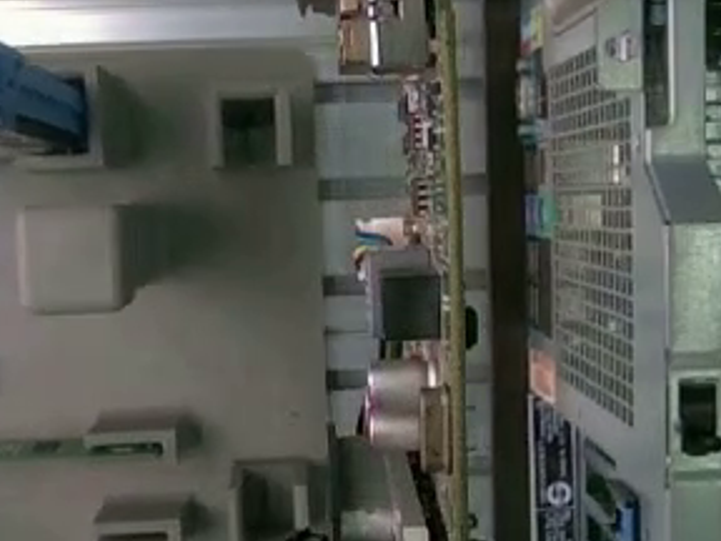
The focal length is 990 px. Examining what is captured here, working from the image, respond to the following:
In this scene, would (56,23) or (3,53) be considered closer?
(3,53)

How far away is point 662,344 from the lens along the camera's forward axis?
0.826 feet

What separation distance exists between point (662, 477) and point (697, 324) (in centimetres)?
4.1

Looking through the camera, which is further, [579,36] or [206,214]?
[206,214]

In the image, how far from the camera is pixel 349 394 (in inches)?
16.38

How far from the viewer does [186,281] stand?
1.320ft

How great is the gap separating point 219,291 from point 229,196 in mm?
39

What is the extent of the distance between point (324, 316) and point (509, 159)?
3.92 inches

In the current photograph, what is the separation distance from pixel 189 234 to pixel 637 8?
0.21 meters

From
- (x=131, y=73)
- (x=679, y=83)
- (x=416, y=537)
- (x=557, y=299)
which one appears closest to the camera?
(x=416, y=537)

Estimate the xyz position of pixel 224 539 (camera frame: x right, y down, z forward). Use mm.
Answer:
(-57, 113, 410)

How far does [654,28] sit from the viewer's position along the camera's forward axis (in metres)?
0.26

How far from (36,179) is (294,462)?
0.15m

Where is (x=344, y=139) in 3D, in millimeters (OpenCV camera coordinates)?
(-7, -54, 409)

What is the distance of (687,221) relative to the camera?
24.6cm

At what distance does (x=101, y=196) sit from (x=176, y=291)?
1.92 inches

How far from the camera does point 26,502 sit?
0.40 m

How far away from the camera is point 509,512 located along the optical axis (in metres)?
0.41

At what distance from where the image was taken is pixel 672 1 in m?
0.26

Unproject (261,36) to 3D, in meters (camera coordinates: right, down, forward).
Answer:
(-0.041, -0.096, 0.403)

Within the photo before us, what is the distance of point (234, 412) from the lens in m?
0.41

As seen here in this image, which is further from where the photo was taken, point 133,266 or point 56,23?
point 56,23

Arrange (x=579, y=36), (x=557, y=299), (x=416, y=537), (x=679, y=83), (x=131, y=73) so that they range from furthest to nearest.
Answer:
(x=131, y=73) > (x=557, y=299) > (x=579, y=36) > (x=679, y=83) > (x=416, y=537)
